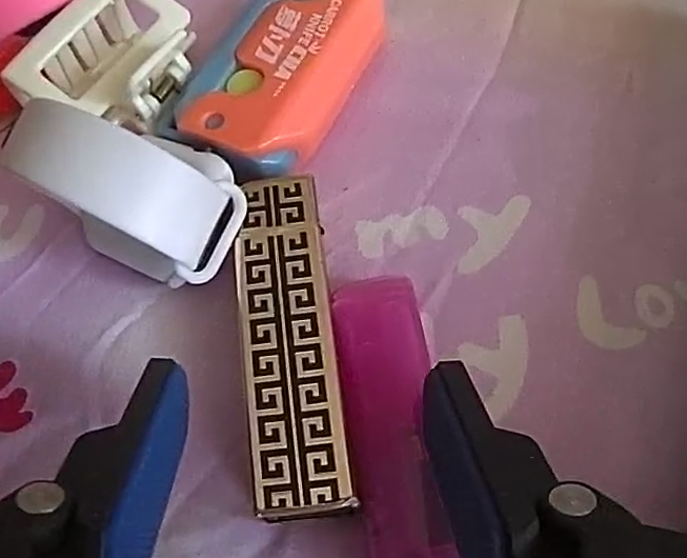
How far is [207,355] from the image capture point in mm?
149

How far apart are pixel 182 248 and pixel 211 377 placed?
31mm

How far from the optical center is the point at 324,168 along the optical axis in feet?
0.556

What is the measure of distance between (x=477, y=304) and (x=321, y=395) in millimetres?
44

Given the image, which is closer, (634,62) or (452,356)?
(452,356)

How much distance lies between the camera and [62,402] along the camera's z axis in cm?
14.3

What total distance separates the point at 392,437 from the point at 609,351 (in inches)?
2.14

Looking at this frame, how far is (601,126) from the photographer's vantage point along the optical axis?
6.60 inches

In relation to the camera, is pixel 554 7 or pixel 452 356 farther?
pixel 554 7

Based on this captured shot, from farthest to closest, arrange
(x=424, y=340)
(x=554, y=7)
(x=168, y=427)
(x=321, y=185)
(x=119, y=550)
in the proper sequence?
1. (x=554, y=7)
2. (x=321, y=185)
3. (x=424, y=340)
4. (x=168, y=427)
5. (x=119, y=550)

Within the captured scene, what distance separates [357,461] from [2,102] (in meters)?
0.151

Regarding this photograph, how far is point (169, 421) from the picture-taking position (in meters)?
0.104

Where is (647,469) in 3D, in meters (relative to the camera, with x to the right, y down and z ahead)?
(0.067, 0.043, 0.128)

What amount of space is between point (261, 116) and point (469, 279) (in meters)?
0.065

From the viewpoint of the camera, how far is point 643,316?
0.471 feet

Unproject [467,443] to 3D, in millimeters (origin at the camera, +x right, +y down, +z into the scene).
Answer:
(18, 24, 90)

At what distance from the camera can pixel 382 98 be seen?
178 millimetres

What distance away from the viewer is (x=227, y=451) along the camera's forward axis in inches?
5.43

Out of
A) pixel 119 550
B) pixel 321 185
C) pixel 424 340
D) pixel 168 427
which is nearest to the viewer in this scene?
pixel 119 550

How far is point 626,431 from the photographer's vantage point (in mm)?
132

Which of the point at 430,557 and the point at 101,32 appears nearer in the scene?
the point at 430,557

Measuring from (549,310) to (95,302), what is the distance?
11.1 cm

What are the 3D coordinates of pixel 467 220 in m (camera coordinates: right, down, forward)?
(0.031, -0.014, 0.159)
